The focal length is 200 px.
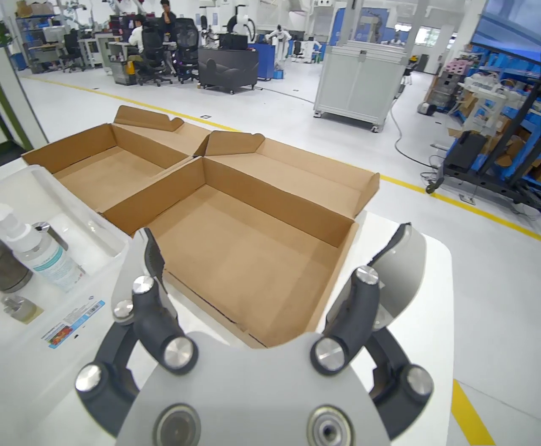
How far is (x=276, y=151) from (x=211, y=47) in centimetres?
415.1

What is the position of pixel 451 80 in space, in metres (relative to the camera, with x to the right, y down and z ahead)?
(3.474, -2.469, 3.277)

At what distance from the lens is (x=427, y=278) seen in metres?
0.32

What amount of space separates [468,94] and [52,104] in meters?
6.72

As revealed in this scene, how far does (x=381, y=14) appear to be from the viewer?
2315 millimetres

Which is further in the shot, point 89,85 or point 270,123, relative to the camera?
point 89,85

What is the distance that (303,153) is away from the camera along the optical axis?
554 millimetres

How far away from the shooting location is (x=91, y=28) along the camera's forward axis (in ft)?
13.15

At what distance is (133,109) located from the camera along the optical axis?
562 millimetres

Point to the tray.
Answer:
[102, 240]

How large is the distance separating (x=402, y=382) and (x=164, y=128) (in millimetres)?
786

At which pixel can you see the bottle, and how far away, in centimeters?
[42, 253], 21.9 centimeters

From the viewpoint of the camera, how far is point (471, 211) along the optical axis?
1553 millimetres

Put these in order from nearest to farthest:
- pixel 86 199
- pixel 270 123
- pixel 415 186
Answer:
pixel 86 199 < pixel 415 186 < pixel 270 123

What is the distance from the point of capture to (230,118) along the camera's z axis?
266.0cm

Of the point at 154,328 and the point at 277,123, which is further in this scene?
the point at 277,123

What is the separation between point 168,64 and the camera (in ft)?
13.00

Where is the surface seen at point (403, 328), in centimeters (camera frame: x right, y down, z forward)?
(19.7, 15.4, 26.2)

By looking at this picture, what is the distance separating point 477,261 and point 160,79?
5.32 meters
